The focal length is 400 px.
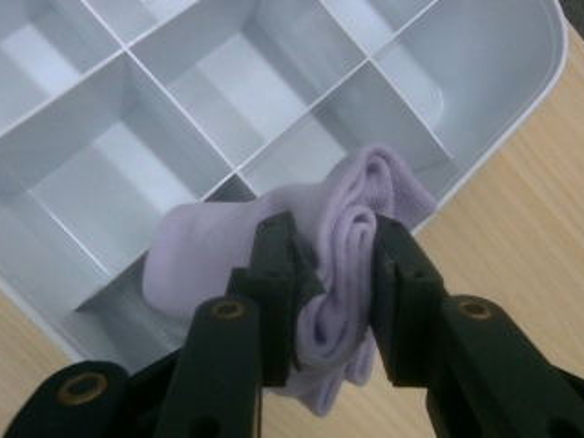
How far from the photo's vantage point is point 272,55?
0.215 meters

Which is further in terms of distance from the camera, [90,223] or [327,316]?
[90,223]

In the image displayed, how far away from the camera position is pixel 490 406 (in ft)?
0.164

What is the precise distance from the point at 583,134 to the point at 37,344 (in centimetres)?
35.3

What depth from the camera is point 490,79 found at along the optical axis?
21.0 centimetres

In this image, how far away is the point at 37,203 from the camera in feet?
0.593

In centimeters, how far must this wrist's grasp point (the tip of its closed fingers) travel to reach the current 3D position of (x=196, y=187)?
10.7

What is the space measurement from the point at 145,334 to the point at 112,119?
0.101m

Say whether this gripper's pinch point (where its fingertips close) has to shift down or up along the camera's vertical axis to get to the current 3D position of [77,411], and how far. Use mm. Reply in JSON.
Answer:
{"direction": "down", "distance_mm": 18}

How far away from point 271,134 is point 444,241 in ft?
0.399

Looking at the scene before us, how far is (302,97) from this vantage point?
219mm

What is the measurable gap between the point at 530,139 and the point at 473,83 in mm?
74

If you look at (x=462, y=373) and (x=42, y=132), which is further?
(x=42, y=132)

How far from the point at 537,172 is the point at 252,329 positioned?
0.266m

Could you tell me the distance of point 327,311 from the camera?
0.086 metres

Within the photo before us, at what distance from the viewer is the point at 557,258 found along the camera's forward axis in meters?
0.261

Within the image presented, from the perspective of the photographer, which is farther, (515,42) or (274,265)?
(515,42)

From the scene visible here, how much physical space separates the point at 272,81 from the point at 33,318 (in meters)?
0.160

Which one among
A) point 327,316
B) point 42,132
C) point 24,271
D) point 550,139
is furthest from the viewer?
point 550,139

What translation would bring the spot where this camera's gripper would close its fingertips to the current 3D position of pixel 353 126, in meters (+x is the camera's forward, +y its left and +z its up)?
(0.104, -0.025, 0.057)

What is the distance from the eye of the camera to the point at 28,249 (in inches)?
5.90

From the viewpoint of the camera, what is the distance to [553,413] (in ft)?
0.153

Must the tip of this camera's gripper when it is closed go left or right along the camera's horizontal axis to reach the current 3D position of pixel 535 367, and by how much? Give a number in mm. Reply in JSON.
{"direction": "right", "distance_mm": 25}

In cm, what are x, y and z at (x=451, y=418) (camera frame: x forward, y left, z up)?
(6.4, -2.6, -3.3)

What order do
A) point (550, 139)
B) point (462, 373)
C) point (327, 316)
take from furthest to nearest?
point (550, 139)
point (327, 316)
point (462, 373)

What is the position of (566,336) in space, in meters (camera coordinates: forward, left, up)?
(0.258, -0.179, -0.077)

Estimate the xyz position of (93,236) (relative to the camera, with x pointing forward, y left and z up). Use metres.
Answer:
(0.187, 0.094, -0.008)
